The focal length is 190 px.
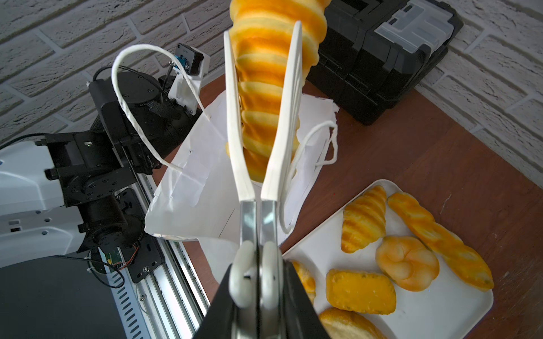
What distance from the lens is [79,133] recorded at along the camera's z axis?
238mm

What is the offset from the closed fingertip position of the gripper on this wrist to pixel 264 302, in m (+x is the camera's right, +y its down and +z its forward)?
(0.000, -0.009, -0.032)

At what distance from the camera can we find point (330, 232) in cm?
40.4

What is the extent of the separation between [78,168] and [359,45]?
47.9 centimetres

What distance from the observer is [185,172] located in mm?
221

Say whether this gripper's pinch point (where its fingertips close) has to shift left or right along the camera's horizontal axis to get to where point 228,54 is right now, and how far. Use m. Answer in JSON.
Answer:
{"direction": "left", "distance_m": 0.020}

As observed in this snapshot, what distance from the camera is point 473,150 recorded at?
0.44 metres

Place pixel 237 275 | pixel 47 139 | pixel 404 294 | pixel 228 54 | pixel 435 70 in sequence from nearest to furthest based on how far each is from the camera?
pixel 237 275, pixel 228 54, pixel 47 139, pixel 404 294, pixel 435 70

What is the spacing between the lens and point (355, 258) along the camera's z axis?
1.266ft

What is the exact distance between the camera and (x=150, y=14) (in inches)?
17.31

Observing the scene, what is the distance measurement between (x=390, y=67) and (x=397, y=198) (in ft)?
0.78

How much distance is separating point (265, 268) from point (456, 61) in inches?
23.66

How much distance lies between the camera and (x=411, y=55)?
0.33 meters

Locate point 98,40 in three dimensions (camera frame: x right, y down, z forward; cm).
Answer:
(-35.7, -25.7, 41.7)

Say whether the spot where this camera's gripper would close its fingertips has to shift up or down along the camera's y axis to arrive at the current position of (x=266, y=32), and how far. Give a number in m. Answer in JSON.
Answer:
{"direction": "up", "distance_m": 0.126}

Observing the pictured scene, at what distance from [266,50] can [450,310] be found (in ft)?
1.70

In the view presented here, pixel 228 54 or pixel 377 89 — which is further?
pixel 377 89

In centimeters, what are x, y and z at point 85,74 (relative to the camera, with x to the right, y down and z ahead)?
(-41.4, -20.1, 44.6)

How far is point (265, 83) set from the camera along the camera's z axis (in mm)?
120

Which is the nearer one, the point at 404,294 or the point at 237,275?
the point at 237,275

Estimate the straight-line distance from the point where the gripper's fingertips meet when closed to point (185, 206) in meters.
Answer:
0.16

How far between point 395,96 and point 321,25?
339 mm

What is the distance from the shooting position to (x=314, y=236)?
404 millimetres

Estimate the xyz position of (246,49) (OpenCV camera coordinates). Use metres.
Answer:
(-0.010, -0.069, 0.120)

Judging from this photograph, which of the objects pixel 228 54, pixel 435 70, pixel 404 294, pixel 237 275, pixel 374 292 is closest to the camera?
pixel 237 275

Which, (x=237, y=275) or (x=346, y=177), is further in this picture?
(x=346, y=177)

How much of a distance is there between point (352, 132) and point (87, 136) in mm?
511
